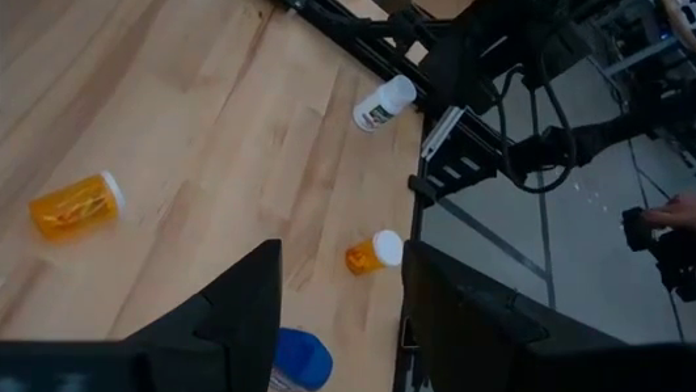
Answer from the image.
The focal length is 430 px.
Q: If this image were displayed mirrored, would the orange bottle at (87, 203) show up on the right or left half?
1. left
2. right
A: 2.
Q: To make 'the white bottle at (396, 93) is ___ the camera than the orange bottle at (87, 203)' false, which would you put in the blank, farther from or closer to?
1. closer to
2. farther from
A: 1.
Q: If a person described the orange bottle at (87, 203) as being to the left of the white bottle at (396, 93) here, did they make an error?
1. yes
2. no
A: 2.
